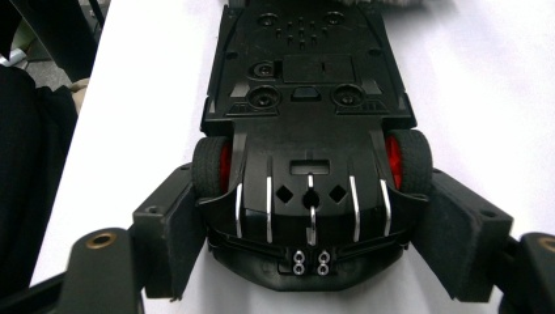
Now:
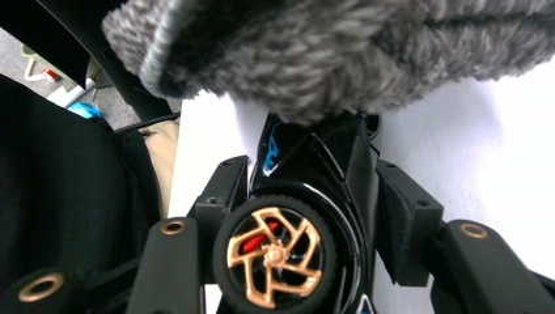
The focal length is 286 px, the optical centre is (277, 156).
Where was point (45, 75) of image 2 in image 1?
out of view
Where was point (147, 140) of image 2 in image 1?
[74, 94]
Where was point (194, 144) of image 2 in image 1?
[109, 70]
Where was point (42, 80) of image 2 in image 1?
out of view
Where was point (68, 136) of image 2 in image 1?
out of view
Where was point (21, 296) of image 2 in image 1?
out of view
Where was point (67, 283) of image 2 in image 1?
on the gripper
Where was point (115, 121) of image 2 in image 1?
hidden
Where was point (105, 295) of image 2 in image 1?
on the gripper
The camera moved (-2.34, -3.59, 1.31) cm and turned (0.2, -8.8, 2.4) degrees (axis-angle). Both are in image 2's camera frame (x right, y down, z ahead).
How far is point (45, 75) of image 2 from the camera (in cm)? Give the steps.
Same point in image 1: out of view, so can't triangulate
Estimated depth ≈ 128.6 cm
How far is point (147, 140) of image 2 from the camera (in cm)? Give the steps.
Same point in image 1: (74, 94)
Lens distortion: small
Without the rotation = (74, 94) rotated by (-0.2, 8.8, -2.4) degrees = (132, 107)
Disparity in y = 107 - 140 = -33 px
Pixels from centre = 107 - 156 = -49 px
Depth = (focal length × move down - pixels from centre × move ahead) / disparity = (286 × (-3.59) - (-49) × 1.31) / (-33) = (-1026.74 - (-64.19)) / (-33) = -962.55 / (-33) = 29.2 cm
